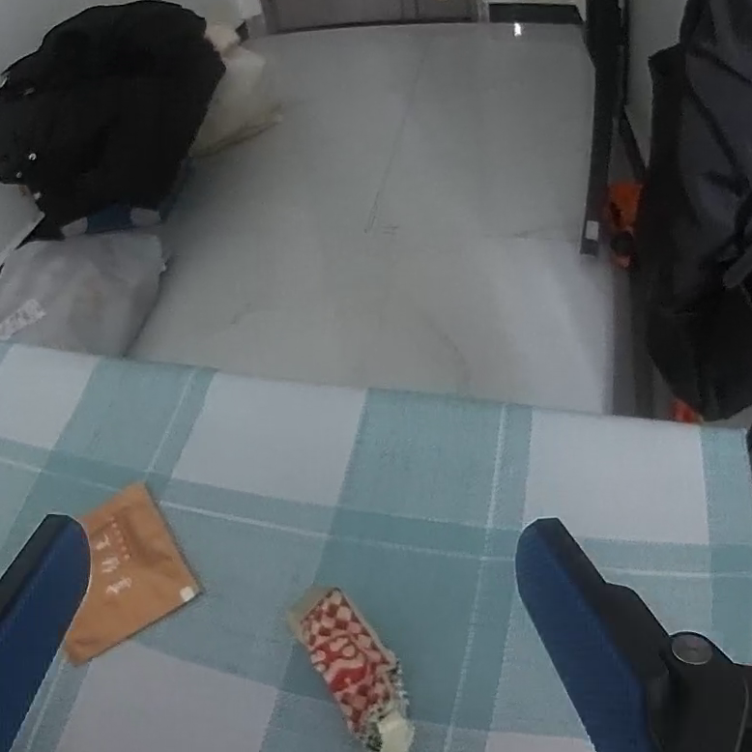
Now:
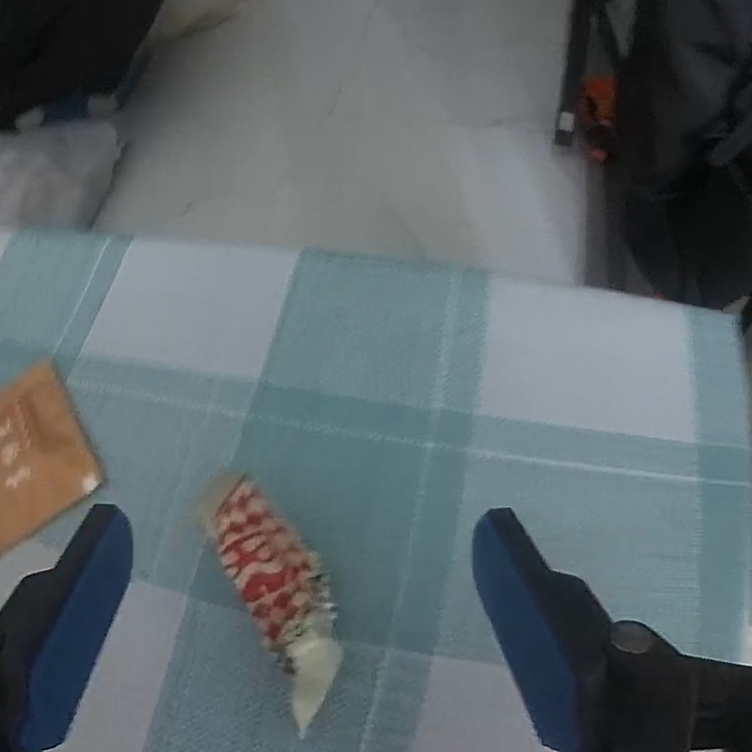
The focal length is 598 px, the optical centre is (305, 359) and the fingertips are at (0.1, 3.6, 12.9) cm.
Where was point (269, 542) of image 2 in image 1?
[352, 643]
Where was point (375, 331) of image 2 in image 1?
[436, 461]
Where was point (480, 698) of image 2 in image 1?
out of view
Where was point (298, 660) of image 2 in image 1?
[380, 737]
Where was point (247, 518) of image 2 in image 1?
[335, 623]
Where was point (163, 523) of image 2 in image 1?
[256, 628]
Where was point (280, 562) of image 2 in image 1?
[362, 658]
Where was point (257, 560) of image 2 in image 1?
[342, 657]
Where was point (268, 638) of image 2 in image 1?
[351, 722]
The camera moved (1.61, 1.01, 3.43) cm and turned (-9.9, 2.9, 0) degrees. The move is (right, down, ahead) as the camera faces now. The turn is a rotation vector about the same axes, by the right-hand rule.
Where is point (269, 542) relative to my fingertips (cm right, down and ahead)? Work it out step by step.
In image 1: (352, 643)
Lens distortion: too large to triangulate
Depth ≈ 15.6 cm
Right of the camera ≈ -1.0 cm
Down from the camera ≈ 5.0 cm
Offset = (right, down, depth) − fingertips = (-1.0, 5.0, 15.6) − (0.1, 3.6, 12.9) = (-1.1, 1.4, 2.7) cm
Is that point where the fingertips would close? no
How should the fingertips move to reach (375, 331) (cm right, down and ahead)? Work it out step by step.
In image 1: (436, 461)
Lens distortion: too large to triangulate
Depth ≈ 20.3 cm
Right of the camera = (x − centre x) × depth ÷ focal length = (375 − 305) × 20.3 ÷ 598 = 2.4 cm
Down from the camera = (y − centre y) × depth ÷ focal length = (331 − 359) × 20.3 ÷ 598 = -1.0 cm
Offset = (right, down, depth) − fingertips = (2.4, -1.0, 20.3) − (0.1, 3.6, 12.9) = (2.3, -4.6, 7.4) cm
Is that point where the fingertips would close? no
